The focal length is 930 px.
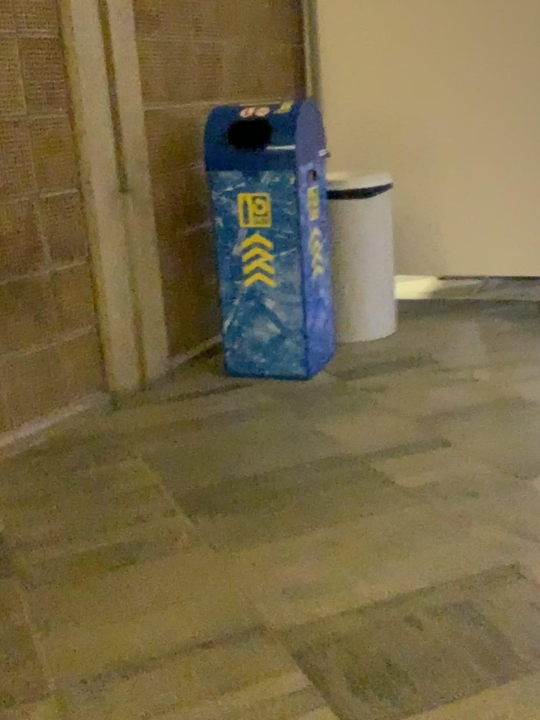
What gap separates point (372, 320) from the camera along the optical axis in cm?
412

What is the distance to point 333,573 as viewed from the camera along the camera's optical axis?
2191mm

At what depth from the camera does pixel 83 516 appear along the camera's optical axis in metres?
2.60

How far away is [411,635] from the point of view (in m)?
1.92

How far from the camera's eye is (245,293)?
144 inches

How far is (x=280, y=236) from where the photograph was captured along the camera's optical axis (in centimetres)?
360

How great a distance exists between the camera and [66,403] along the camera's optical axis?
333 centimetres

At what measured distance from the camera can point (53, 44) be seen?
311 centimetres

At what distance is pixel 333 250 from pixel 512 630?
238 centimetres

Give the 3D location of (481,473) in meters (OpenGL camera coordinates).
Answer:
(0.61, -0.33, -2.68)

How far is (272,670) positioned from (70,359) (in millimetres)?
1749

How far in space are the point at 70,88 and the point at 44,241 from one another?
53 centimetres

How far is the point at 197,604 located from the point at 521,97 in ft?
10.4

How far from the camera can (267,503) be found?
2591 mm

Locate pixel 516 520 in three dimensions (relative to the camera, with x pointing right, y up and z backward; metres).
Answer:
(0.63, -0.41, -2.37)

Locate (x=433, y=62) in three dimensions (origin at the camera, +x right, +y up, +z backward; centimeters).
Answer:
(79, 144, -446)

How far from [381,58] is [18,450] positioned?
269 cm
